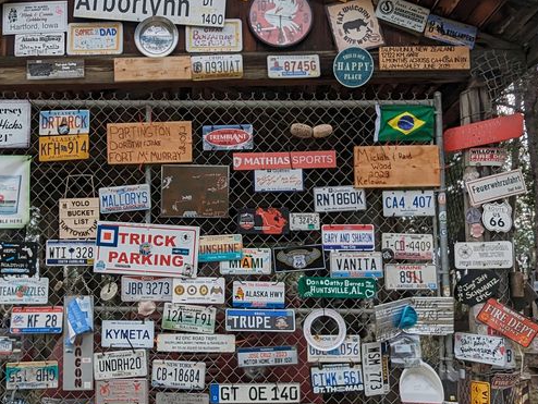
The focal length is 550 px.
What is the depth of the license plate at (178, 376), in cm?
372.9
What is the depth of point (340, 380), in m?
3.705
